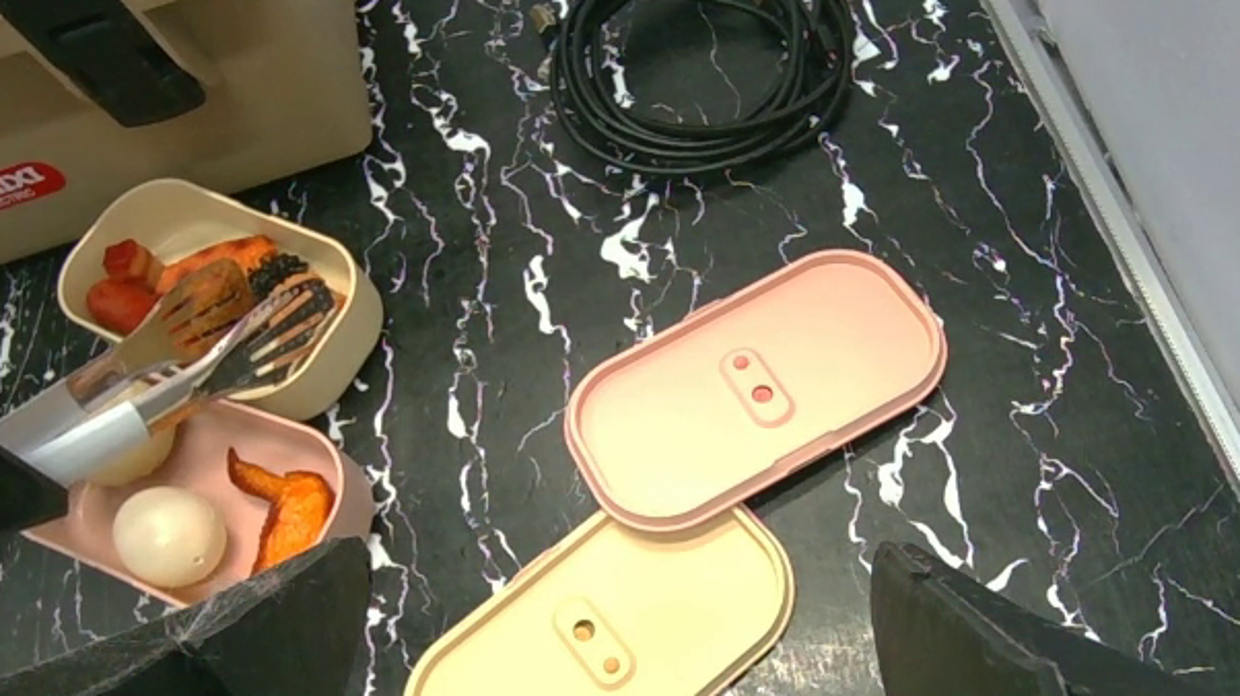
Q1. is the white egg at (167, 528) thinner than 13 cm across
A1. Yes.

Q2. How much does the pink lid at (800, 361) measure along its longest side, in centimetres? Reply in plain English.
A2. 18.7 cm, roughly.

